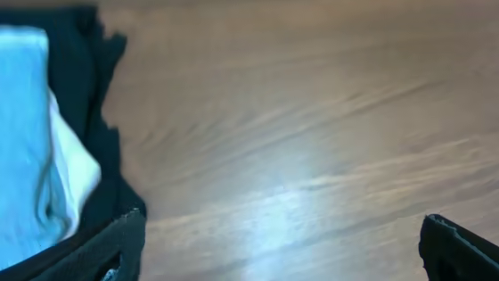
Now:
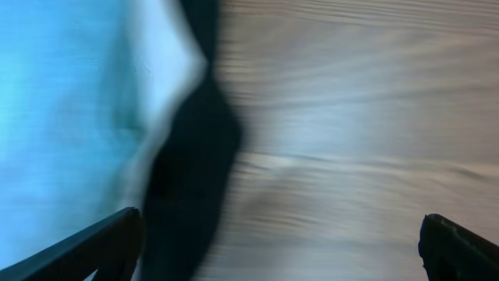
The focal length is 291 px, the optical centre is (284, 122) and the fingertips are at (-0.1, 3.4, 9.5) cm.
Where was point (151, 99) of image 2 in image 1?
[68, 199]
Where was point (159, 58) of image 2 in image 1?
[71, 172]
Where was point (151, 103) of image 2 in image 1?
[68, 201]
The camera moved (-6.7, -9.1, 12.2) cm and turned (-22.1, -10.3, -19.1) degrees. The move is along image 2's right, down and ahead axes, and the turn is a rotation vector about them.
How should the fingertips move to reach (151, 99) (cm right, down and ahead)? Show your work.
Match in image 1: (68, 199)
Lens distortion: small
With the camera's turn undone = (68, 199) rotated by (22.1, 10.3, 19.1) degrees = (143, 24)
Parallax in y = 24 - 99 = -75 px
Pixels from centre = 24 - 122 = -98 px
Depth = (focal length · move down - pixels from centre · move ahead) / parallax = (291 · (-9.1) - (-98) · 12.2) / (-75) = (-2648.1 - (-1195.6)) / (-75) = -1452.5 / (-75) = 19.4 cm
Right of the camera ≈ -9.0 cm
Down from the camera ≈ -1.5 cm
Offset = (right, down, depth) - fingertips = (-9.0, -1.5, 19.4) - (-0.1, 3.4, 9.5) = (-8.9, -4.9, 9.9) cm
Would the fingertips close on that exact spot? no
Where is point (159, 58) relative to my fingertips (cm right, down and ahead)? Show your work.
Match in image 1: (71, 172)
Lens distortion: small
With the camera's turn undone = (71, 172) rotated by (22.1, 10.3, 19.1) degrees = (148, 0)
Parallax in y = 0 - 58 = -58 px
Pixels from centre = 0 - 122 = -122 px
Depth = (focal length · move down - pixels from centre · move ahead) / parallax = (291 · (-9.1) - (-122) · 12.2) / (-58) = (-2648.1 - (-1488.4)) / (-58) = -1159.7 / (-58) = 20.0 cm
Right of the camera = (x - centre x) · depth / focal length = (159 - 284) · 20.0 / 291 = -8.6 cm
Down from the camera = (y - centre y) · depth / focal length = (58 - 122) · 20.0 / 291 = -4.4 cm
Offset = (right, down, depth) - fingertips = (-8.6, -4.4, 20.0) - (-0.1, 3.4, 9.5) = (-8.5, -7.8, 10.5) cm
Would the fingertips close on that exact spot? no
